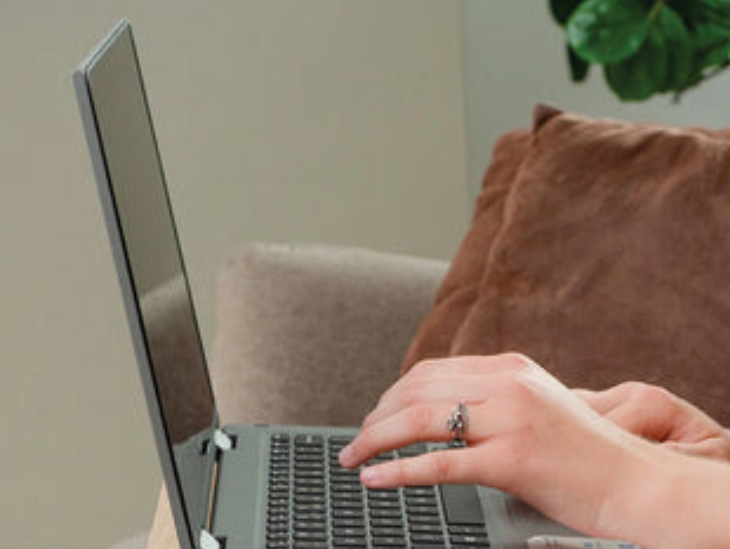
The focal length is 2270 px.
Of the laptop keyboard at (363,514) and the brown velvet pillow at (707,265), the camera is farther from the brown velvet pillow.
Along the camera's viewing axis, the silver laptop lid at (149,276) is 979 mm out.
